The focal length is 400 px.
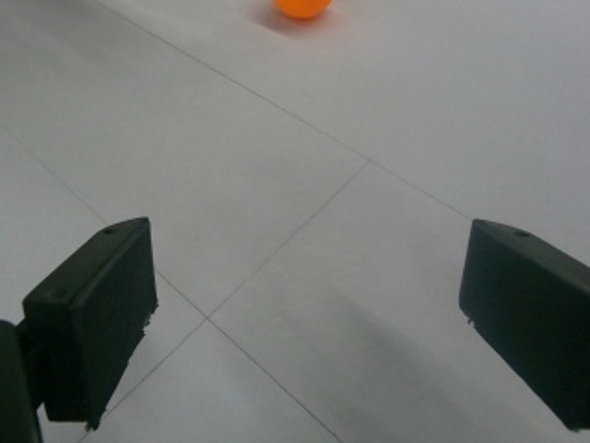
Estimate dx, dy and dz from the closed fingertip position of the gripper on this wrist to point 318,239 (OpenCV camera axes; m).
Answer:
(0.006, 0.000, 0.034)

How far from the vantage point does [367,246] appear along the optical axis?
0.479 feet

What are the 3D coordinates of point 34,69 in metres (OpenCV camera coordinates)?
(-0.132, -0.077, 0.193)

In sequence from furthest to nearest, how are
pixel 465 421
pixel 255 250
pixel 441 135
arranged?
pixel 441 135
pixel 255 250
pixel 465 421

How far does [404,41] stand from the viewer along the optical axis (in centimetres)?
22.4

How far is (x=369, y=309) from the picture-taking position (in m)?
0.13

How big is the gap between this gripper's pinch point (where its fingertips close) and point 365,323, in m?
0.04

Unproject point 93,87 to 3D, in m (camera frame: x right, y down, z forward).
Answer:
(-0.098, -0.065, 0.188)

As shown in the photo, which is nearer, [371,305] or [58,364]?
[58,364]

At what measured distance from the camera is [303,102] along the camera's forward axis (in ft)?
0.62

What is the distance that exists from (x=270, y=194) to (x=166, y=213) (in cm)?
4.0

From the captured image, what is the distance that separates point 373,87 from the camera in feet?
0.65

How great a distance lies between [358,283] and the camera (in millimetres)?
137

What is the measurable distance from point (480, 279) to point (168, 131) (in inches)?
5.52

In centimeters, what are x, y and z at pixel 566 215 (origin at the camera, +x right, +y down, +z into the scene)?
(10.5, -0.2, 16.0)

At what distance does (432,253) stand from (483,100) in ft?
0.32

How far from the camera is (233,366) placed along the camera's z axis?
0.12 m

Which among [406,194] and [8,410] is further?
[406,194]

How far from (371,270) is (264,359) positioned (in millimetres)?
48

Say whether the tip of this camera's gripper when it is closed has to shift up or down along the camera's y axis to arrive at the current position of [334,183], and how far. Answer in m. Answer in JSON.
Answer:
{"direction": "up", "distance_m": 0.022}

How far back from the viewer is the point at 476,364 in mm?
124

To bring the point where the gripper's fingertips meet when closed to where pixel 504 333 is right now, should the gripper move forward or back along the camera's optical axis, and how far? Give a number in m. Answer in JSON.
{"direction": "back", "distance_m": 0.036}

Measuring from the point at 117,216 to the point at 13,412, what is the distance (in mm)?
107

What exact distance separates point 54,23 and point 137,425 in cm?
22.3

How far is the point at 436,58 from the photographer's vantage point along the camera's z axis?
0.710 ft

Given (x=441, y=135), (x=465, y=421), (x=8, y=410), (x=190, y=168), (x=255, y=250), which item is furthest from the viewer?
(x=441, y=135)
